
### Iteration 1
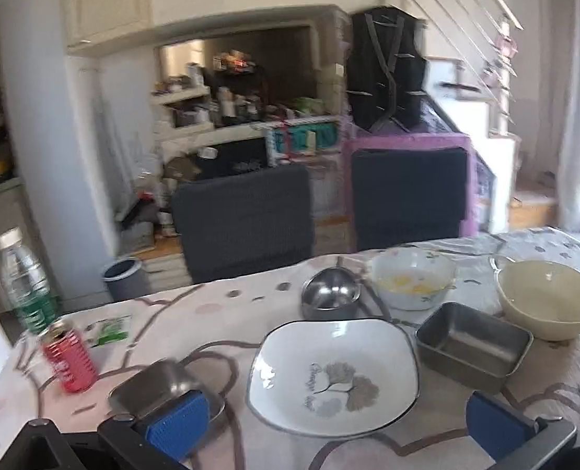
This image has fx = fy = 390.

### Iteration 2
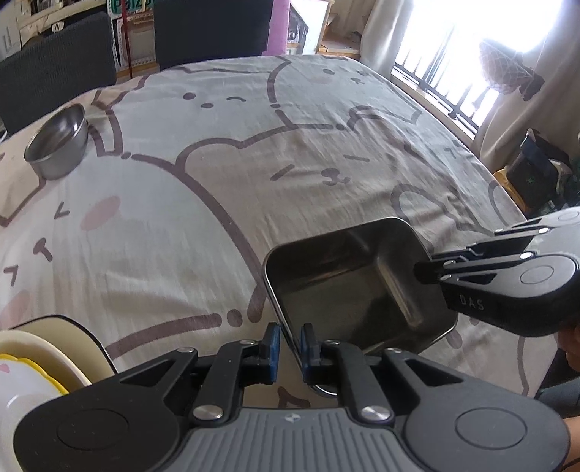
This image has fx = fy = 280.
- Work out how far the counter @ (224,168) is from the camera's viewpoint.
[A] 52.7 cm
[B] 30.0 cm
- B
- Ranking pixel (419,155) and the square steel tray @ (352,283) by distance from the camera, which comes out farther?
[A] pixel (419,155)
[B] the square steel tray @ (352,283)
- A
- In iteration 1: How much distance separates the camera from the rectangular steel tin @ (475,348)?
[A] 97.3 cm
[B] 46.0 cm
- B
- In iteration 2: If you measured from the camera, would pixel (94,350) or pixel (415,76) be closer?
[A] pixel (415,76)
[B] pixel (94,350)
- B
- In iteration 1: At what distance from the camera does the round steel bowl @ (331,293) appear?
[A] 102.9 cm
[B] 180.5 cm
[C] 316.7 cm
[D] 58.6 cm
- D
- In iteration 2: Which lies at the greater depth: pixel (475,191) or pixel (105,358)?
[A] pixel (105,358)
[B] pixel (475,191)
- B
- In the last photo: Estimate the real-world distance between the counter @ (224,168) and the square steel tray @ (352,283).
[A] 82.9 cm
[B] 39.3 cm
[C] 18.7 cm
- C
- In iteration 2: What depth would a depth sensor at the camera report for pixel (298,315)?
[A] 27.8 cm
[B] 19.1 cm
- B
